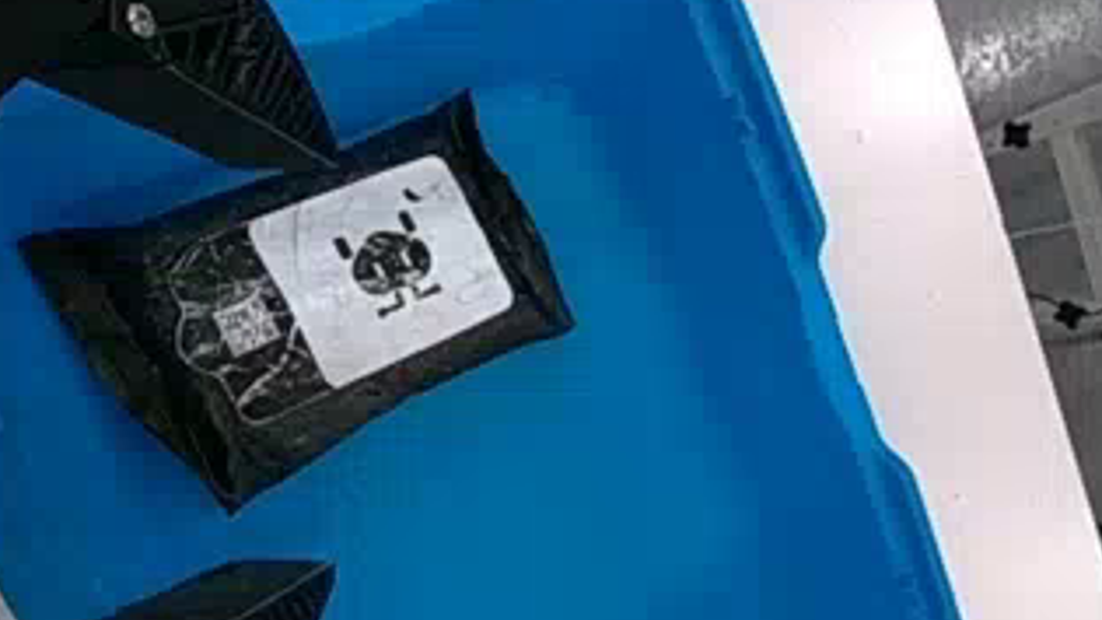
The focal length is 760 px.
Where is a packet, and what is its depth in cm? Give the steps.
Pixel: (299, 299)
Edge pixels: (109, 385), (510, 185)
Size in the image = √((510 - 109)² + (385 - 185)²) = 448 px
Actual size ≈ 13.5 cm
Depth = focal length · actual size / size in the image = 760 · 13.5 / 448 = 22.9 cm
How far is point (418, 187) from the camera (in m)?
0.25
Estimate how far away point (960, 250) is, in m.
0.39
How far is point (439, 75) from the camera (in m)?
0.24
